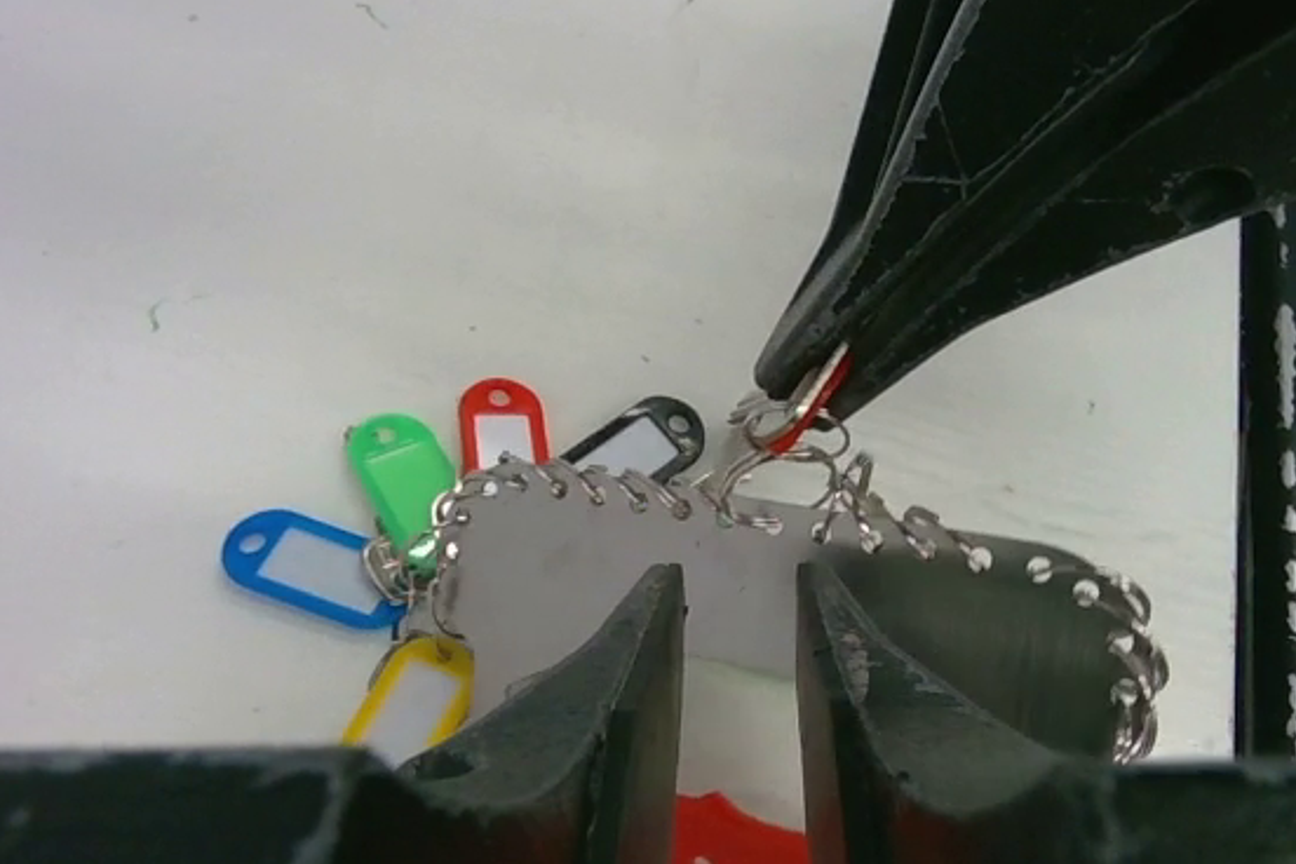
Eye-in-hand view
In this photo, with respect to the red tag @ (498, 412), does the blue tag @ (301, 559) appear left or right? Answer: Left.
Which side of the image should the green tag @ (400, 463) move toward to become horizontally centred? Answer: Right.
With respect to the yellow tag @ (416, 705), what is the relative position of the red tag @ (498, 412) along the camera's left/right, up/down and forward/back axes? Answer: 0.9 centimeters to the right / 6.9 centimeters up / 3.8 centimeters forward.
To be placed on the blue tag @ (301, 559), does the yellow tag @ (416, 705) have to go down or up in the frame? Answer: Up.
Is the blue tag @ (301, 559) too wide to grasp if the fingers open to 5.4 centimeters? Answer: No.
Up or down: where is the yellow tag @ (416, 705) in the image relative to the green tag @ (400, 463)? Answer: Down.
